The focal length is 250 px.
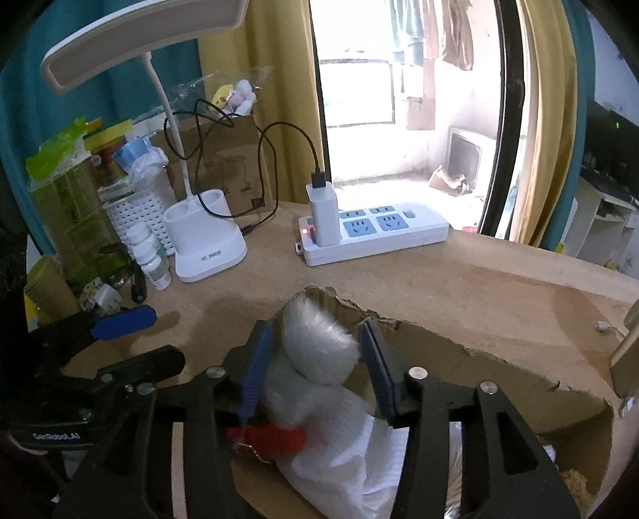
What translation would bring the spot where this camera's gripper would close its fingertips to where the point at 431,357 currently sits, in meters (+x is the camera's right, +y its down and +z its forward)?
(0.069, 0.022, 0.000)

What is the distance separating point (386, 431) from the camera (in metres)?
0.124

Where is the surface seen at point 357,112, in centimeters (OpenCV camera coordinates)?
(35.8, -128.6, 183.9)

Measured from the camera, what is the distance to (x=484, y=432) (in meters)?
0.045

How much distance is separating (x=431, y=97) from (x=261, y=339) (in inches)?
92.87

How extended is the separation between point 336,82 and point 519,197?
1683 mm

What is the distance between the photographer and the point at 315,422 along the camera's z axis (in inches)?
4.92

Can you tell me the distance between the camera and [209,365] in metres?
0.200

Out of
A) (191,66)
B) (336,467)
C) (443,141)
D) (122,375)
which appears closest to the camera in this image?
(122,375)

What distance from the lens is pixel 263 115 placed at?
1.232ft

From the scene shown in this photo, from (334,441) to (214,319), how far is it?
177 millimetres

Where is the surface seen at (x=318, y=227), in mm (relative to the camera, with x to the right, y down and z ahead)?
(2, -35, 255)

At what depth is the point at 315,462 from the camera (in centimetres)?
10.9

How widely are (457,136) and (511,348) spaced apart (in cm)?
229.8

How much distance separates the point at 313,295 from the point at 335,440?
0.317 feet

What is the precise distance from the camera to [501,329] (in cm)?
18.5

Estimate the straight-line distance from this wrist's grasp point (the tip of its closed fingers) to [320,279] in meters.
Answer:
0.143

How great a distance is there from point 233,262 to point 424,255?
0.778ft

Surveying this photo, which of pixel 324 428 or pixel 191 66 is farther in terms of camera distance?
pixel 191 66

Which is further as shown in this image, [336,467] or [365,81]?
[365,81]

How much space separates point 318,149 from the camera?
0.427m

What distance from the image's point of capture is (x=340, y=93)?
171.6cm

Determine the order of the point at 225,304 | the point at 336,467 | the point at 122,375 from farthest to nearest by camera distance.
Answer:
1. the point at 225,304
2. the point at 336,467
3. the point at 122,375

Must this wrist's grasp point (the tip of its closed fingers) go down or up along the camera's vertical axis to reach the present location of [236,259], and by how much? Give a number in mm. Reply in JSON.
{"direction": "up", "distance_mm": 38}

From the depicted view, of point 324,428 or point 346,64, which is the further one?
point 346,64

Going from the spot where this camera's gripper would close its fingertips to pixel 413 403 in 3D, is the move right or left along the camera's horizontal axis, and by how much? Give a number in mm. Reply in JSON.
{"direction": "right", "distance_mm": 31}

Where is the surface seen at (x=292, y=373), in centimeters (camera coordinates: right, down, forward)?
(-1.2, 6.0, 12.1)
